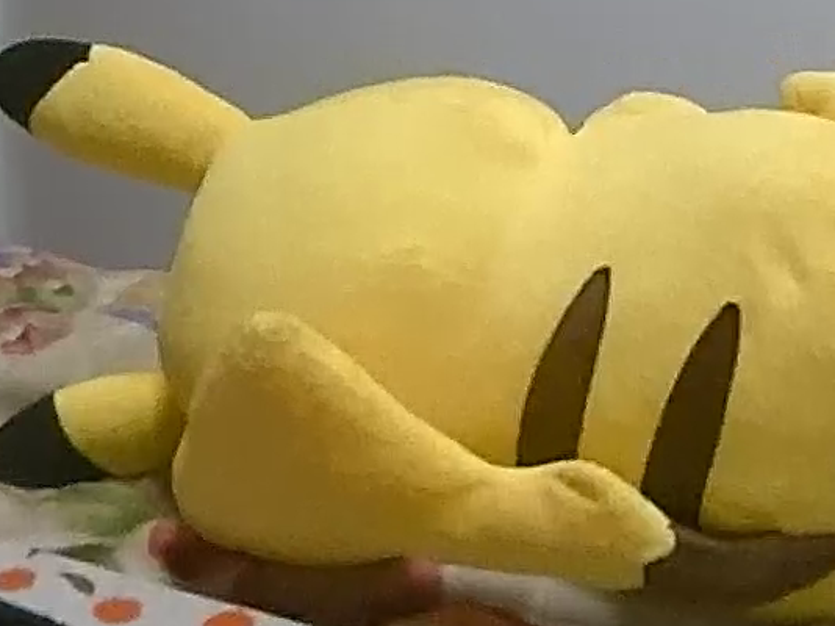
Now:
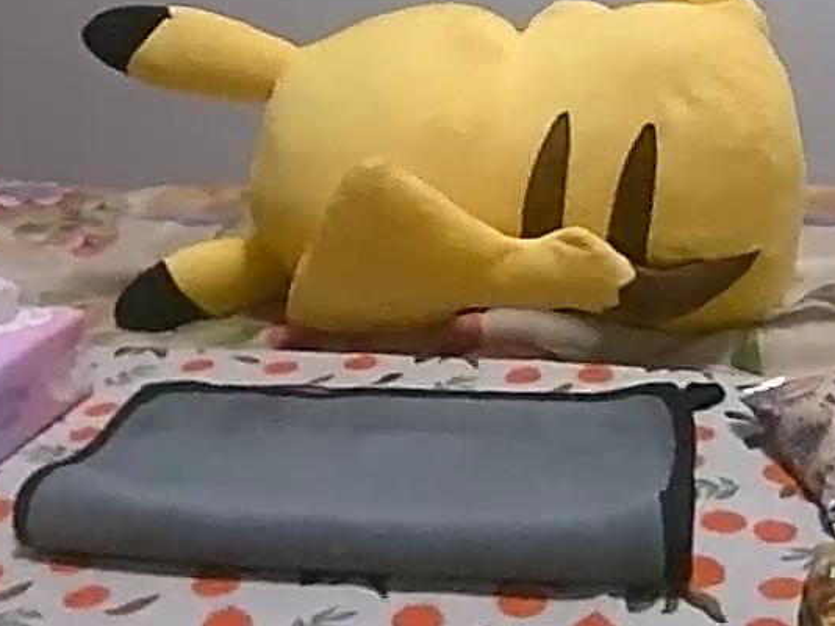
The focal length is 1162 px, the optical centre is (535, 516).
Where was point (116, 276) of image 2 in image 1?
[25, 393]
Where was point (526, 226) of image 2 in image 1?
[520, 442]
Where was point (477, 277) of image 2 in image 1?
[421, 521]
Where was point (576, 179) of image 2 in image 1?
[606, 377]
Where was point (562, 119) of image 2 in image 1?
[599, 278]
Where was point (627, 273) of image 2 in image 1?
[662, 541]
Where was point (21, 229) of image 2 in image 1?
out of view
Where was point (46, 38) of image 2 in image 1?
hidden
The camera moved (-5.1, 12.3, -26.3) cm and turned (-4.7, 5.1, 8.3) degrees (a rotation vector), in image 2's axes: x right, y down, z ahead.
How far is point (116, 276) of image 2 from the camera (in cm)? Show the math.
In image 1: (25, 393)
Lens distortion: too large to triangulate
Depth ≈ 95.7 cm
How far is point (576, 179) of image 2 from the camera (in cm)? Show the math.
In image 1: (606, 377)
Lens distortion: too large to triangulate
Depth ≈ 73.7 cm
